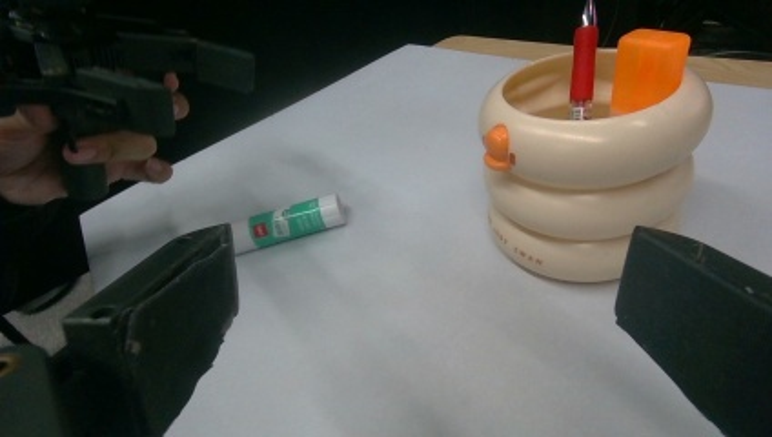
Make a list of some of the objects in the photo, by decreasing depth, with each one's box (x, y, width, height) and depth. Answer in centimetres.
1. green and white tube: [231, 195, 115, 60], 30.0 cm
2. red pen: [570, 0, 29, 120], 20.7 cm
3. orange plastic object: [482, 124, 33, 47], 18.7 cm
4. beige pen holder: [479, 49, 233, 233], 18.3 cm
5. orange plastic object: [610, 29, 80, 86], 16.7 cm

